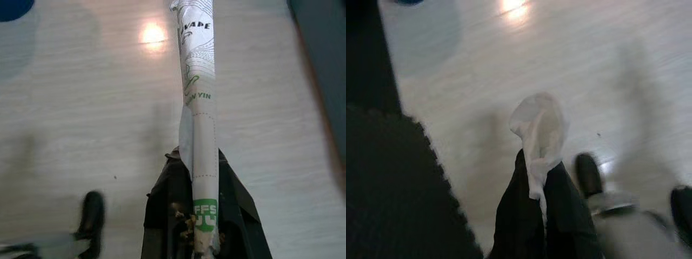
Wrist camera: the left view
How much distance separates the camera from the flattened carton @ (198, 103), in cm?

7.5 cm.

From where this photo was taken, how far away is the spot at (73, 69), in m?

0.799 m.

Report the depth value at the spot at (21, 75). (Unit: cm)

81.4 cm.

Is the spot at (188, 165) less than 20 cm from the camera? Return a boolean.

True

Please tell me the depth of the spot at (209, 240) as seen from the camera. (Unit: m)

0.060 m.

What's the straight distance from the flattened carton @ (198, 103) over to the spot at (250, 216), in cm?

3.9 cm.

